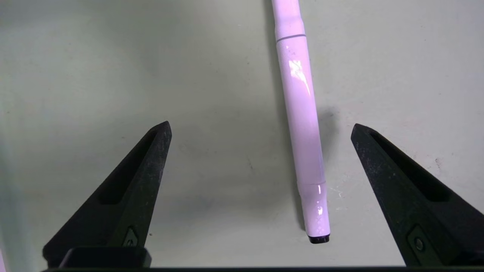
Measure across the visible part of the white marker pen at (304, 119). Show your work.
Physical span ≈ 1.6 cm
Edges: (288, 122), (317, 118)
Span in the image = sqrt((317 - 288)^2 + (122 - 118)^2) = 29 px
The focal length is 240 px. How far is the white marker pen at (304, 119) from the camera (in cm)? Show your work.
Depth = focal length * physical span / span in the image = 240 * 1.6 / 29 = 13.2 cm
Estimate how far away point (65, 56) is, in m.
0.15
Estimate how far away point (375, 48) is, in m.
0.14
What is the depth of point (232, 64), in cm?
14.4
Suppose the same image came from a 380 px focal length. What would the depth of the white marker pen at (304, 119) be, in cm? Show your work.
Depth = focal length * physical span / span in the image = 380 * 1.6 / 29 = 21.0 cm
